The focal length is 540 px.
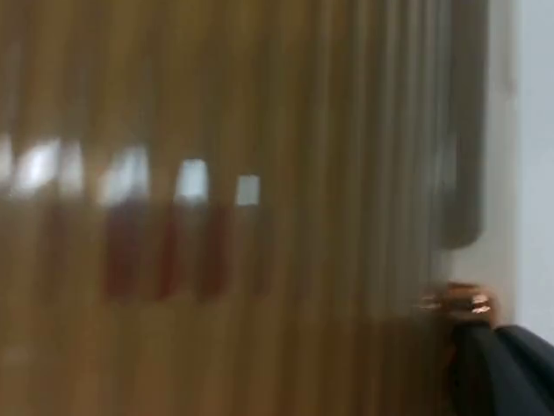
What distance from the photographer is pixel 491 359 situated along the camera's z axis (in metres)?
0.10

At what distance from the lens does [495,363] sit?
97 millimetres

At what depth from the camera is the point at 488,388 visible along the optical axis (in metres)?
0.09

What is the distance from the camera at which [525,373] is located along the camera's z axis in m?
0.10

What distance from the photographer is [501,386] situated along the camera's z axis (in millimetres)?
90
